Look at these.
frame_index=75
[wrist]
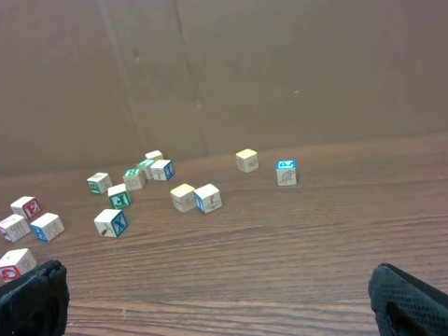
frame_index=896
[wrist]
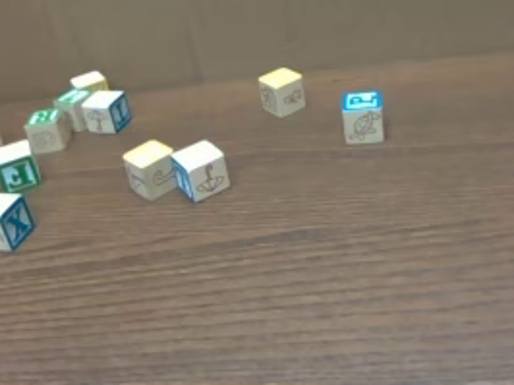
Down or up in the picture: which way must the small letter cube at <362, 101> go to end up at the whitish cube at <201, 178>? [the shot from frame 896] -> down
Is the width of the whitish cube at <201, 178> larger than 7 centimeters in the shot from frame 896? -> no
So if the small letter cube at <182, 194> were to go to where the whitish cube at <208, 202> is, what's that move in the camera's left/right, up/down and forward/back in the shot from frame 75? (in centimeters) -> 4.1 to the right, 1.0 down and 1.2 back
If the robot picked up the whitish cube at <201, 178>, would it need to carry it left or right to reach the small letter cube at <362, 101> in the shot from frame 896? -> right
